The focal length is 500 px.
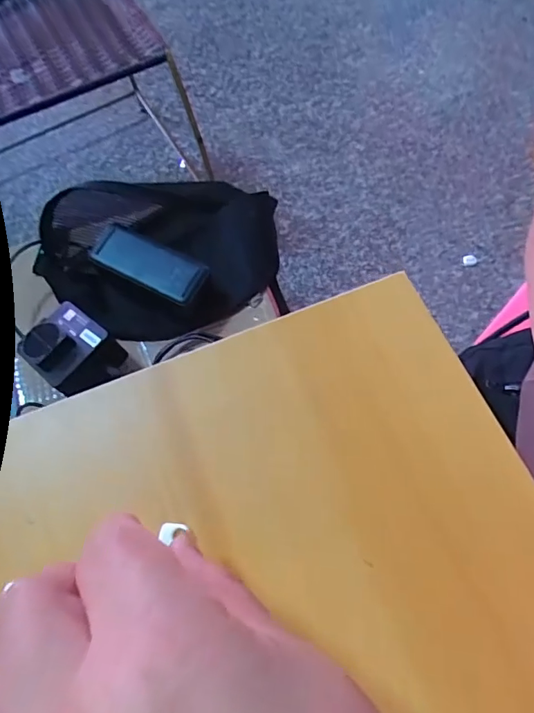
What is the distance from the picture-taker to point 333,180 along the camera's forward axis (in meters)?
0.966

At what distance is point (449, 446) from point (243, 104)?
3.523 feet

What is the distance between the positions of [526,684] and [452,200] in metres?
0.900

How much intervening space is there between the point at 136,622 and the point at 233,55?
129.9 centimetres

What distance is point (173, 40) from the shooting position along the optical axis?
1215 millimetres

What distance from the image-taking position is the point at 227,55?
3.804 feet

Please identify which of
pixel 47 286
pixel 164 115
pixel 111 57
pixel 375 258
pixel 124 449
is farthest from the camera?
pixel 164 115

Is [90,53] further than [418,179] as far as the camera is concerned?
No

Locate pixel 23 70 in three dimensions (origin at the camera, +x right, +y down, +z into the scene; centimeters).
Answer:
(-32.8, -38.4, 67.3)

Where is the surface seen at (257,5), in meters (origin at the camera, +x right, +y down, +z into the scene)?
(-0.023, -0.875, 1.251)

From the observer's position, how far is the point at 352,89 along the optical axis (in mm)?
1069

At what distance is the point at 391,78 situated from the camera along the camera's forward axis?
107.5cm

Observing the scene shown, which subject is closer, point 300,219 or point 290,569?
point 290,569

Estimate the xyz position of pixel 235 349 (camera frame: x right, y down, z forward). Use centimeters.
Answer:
(-1.4, -0.3, 22.5)

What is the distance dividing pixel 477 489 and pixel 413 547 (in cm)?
3.4

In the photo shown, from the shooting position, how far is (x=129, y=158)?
3.319 feet

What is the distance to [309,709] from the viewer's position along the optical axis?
0.100 m

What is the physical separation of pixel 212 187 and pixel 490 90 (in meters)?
0.776

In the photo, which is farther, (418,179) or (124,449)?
(418,179)

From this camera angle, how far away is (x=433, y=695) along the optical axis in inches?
6.59

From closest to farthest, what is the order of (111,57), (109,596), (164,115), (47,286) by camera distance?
1. (109,596)
2. (47,286)
3. (111,57)
4. (164,115)

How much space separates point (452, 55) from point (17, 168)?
3.133ft

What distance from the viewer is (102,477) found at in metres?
0.206
